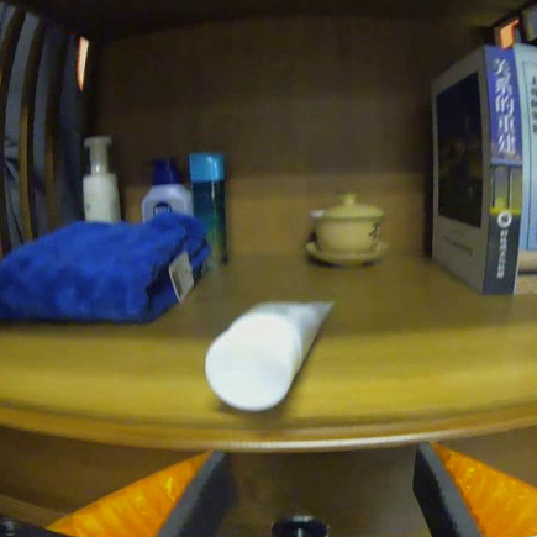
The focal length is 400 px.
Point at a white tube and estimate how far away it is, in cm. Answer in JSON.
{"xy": [258, 351], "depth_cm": 17.6}
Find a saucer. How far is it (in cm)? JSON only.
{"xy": [341, 258], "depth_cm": 45.9}
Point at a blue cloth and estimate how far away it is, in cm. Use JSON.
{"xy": [89, 273], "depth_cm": 28.2}
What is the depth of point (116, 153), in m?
0.498
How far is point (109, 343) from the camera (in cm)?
25.5
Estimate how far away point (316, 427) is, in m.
0.169
